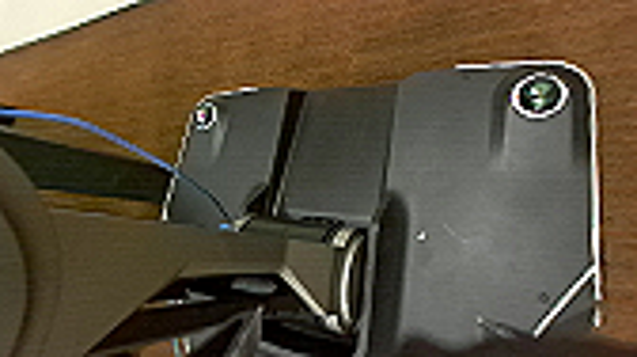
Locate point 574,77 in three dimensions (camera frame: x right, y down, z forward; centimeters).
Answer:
(30.1, -11.7, 40.2)

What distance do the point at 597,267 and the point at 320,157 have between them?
1.239 feet

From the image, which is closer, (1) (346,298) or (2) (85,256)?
(2) (85,256)

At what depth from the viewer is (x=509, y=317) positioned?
36.9cm

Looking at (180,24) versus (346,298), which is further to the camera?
(180,24)

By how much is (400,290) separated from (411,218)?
3.54 inches

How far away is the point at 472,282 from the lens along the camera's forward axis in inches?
15.49

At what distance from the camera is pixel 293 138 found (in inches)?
23.60

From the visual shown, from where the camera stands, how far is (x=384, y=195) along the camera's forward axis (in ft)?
1.510

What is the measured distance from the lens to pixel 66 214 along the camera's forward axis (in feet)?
0.488

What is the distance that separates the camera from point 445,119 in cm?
45.8

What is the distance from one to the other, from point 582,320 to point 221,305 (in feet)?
1.143

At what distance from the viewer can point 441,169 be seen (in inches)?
17.39

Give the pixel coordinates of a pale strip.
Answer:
[51, 20]

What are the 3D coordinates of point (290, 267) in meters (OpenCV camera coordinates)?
(-0.026, 0.082, 0.314)

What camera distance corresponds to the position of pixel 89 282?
0.154 m

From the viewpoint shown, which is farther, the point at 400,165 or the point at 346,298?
the point at 400,165

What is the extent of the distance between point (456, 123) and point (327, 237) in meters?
0.228
